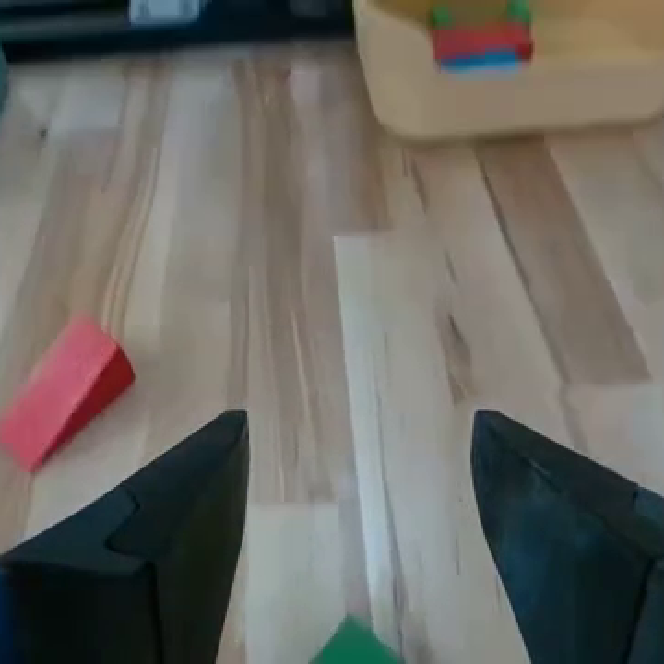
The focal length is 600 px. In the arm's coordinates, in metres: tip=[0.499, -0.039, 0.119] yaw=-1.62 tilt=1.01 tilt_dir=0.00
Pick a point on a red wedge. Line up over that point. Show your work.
Red wedge: pixel (65, 391)
Where the gripper would land: (368, 613)
Offset right in the picture: about -0.124 m
Offset up in the picture: about 0.084 m
Picture right, in the arm's axes = (cos(yaw), sin(yaw)) = (cos(-1.62), sin(-1.62)) = (-0.049, -0.999)
Picture up, in the arm's axes = (-sin(yaw), cos(yaw)) = (0.999, -0.049)
Move = offset right * picture right + offset up * picture up = -0.124 * (-0.049, -0.999) + 0.084 * (0.999, -0.049) = (0.090, 0.120) m
Goal = tip + move = (0.499, -0.039) + (0.090, 0.120) = (0.589, 0.081) m
Distance to move = sqrt(0.090^2 + 0.120^2) = 0.150 m
Lined up before moving (within 0.02 m)? 0.150 >= 0.02, so no
